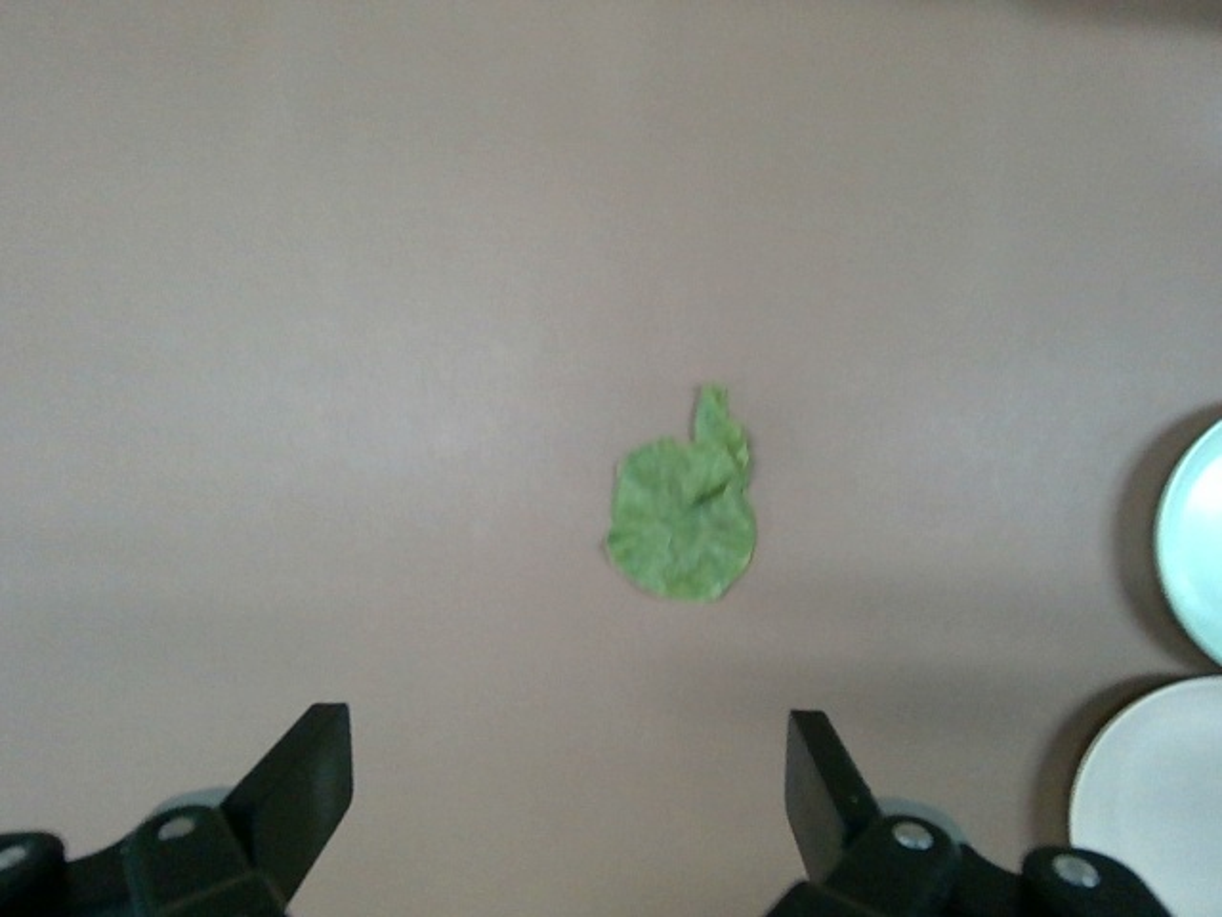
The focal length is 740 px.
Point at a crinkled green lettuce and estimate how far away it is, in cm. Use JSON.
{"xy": [682, 526], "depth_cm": 51.5}
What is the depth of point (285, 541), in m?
0.53
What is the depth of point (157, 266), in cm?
53.1
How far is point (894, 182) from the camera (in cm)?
52.0
